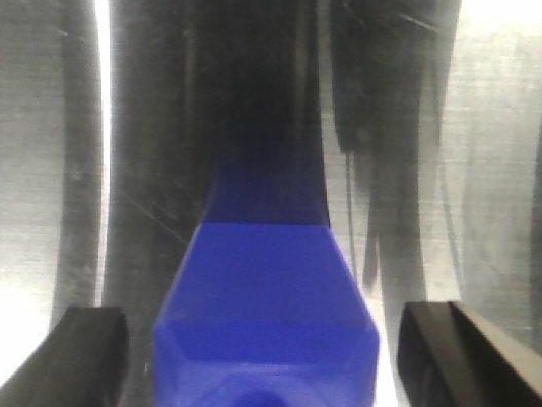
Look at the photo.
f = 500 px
Question: Please report the distance between the lens and point (449, 134). (Unit: cm) A rough figure will do.
Answer: 16 cm

Question: is the camera less than 6 cm away from point (161, 98)
Write 1 for yes and 0 for no.
Answer: 0

Question: Determine whether point (376, 248) is located at a distance greater than 31 cm from the camera. Write 1 for yes and 0 for no.
Answer: 0

Question: what depth is point (117, 248) at
(Unit: cm) A rough figure will do.
Answer: 17 cm

Question: What depth would a depth sensor at the camera report for point (261, 139), in cm? A rough figure will do.
Answer: 16 cm

